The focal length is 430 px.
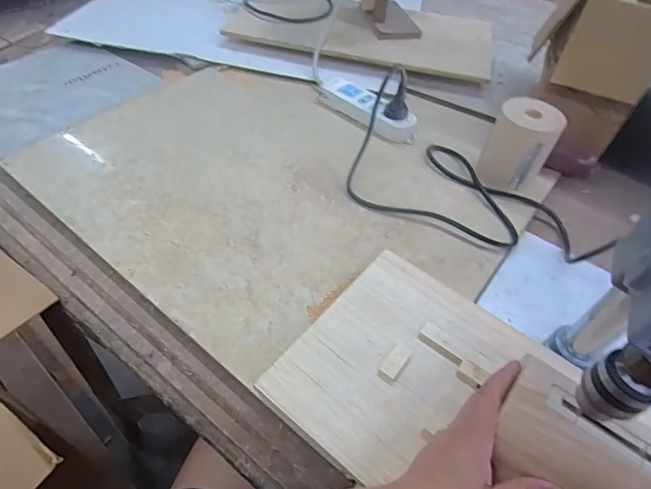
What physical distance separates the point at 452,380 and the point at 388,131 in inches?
15.97

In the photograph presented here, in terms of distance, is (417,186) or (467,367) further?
(417,186)

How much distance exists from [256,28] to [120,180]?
0.405 m

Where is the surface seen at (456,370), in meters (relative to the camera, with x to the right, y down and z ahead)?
(0.116, 0.112, 0.386)

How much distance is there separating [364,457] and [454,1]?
3.394ft

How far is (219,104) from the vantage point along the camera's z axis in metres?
0.695

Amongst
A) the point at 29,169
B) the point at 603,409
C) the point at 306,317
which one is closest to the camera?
the point at 603,409

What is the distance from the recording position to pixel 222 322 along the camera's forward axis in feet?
1.419

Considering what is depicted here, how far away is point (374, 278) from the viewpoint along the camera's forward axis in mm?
453

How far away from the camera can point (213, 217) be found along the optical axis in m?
0.526

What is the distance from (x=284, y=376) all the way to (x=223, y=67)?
0.597 metres

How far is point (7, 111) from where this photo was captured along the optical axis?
0.649m

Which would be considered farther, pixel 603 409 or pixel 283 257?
pixel 283 257

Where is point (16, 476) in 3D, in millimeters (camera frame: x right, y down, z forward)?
(-292, 218, 387)

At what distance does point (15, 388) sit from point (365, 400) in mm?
902

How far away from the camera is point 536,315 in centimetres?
48.2

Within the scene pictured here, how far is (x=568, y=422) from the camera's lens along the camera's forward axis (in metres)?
0.285

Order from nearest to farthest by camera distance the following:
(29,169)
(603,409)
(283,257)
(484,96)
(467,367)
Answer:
(603,409), (467,367), (283,257), (29,169), (484,96)

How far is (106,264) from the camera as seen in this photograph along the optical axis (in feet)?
1.545

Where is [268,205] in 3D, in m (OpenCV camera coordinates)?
(-0.075, -0.050, 0.548)

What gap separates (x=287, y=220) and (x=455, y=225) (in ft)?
0.707

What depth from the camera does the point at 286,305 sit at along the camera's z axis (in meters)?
0.457

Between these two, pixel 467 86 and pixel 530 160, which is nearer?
pixel 530 160
